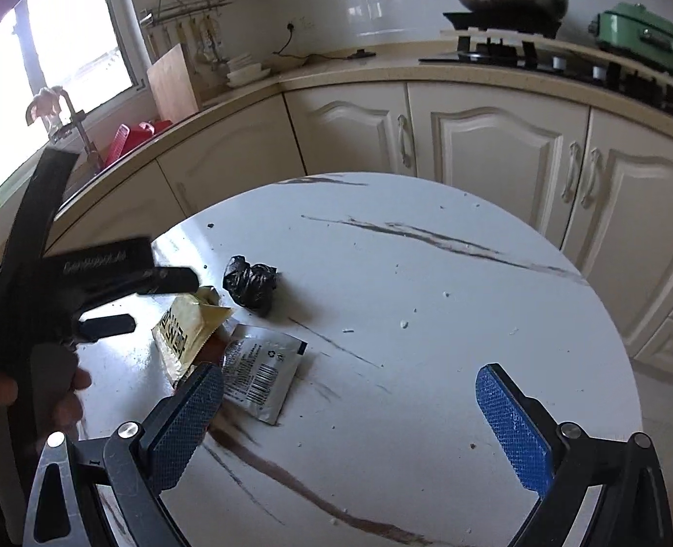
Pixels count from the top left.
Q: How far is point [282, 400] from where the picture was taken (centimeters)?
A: 16.8cm.
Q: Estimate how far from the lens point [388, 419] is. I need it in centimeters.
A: 14.7cm.
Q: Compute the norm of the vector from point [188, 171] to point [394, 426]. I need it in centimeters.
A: 70.6cm.
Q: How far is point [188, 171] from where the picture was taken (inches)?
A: 25.0in.
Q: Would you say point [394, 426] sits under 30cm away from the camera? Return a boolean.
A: True
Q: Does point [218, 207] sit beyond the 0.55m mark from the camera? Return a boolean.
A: False
